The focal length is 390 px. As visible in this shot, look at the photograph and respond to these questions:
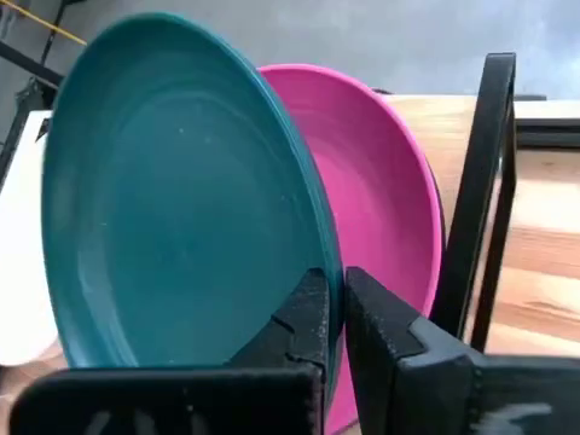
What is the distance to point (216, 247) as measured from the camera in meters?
0.155

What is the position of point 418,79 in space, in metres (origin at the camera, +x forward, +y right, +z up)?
(1.286, 0.428, 0.460)

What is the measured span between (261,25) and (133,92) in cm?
174.8

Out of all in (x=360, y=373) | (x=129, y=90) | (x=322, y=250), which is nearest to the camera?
(x=360, y=373)

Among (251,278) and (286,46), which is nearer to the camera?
(251,278)

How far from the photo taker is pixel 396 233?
192mm

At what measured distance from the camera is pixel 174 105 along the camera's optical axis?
15.8cm

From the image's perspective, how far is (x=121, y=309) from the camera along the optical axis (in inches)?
7.74

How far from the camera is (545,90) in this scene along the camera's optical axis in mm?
1079

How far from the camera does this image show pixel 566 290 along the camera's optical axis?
0.279 meters

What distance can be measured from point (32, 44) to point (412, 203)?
134.29 inches

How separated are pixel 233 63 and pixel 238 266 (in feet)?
0.234

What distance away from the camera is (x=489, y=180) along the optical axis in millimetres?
151

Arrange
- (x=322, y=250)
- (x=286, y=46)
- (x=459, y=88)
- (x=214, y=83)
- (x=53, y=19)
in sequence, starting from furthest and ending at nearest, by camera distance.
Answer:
(x=53, y=19) > (x=286, y=46) > (x=459, y=88) > (x=214, y=83) > (x=322, y=250)

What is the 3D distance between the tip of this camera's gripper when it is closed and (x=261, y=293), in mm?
40

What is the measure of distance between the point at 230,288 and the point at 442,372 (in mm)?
115

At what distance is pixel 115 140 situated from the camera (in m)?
0.185

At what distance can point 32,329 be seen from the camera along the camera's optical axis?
28.8 cm

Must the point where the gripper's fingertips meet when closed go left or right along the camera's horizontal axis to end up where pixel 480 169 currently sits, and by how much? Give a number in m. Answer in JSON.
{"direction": "right", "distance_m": 0.063}

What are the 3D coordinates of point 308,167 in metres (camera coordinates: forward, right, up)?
(0.103, 0.005, 0.013)

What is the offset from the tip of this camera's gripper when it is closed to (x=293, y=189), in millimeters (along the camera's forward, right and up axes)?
(14, -12, 28)

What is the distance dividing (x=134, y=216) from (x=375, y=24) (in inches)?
58.26

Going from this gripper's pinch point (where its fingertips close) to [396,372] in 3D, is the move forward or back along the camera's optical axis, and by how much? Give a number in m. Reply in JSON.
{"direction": "back", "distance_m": 0.051}

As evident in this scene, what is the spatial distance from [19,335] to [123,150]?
7.85 inches

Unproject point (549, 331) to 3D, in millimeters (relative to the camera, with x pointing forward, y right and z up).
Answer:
(277, 188, -83)

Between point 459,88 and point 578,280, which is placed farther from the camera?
point 459,88

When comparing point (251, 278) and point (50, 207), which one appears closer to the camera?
point (251, 278)
